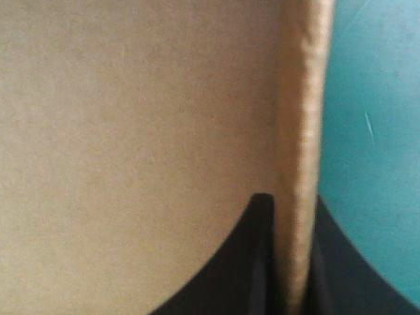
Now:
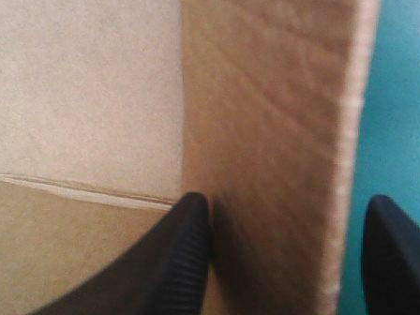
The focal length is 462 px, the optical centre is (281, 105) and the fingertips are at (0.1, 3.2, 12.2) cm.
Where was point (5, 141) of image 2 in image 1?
out of view
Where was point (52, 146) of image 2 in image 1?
[37, 289]
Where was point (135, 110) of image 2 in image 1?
[115, 259]
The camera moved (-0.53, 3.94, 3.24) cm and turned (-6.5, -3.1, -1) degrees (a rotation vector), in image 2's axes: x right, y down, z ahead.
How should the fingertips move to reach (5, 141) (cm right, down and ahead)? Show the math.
In image 1: out of view, so can't triangulate
Depth ≈ 19.2 cm
Right of the camera ≈ -11.3 cm
Down from the camera ≈ 1.5 cm
From the fingertips = (right, down, depth) - fingertips = (-11.3, 1.5, 19.2) - (0.1, 3.2, 12.2) = (-11.4, -1.7, 7.0) cm
Between the fingers? no
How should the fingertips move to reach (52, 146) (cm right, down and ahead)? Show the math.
In image 1: (37, 289)
Lens distortion: small
With the camera's turn undone = (37, 289) rotated by (6.5, 3.1, 1) degrees = (74, 223)
Shift in y = 223 - 146 = 77 px
Pixels from centre = 223 - 105 = 118 px
Depth = (focal length × move down - pixels from centre × move ahead) / shift = (462 × 3.94 - 118 × 3.24) / 77 = (1820.28 - 382.32) / 77 = 1437.96 / 77 = 18.7 cm
Right of the camera ≈ -9.1 cm
Down from the camera ≈ 1.6 cm
From the fingertips = (right, down, depth) - fingertips = (-9.1, 1.6, 18.7) - (0.1, 3.2, 12.2) = (-9.2, -1.6, 6.5) cm
Between the fingers? no
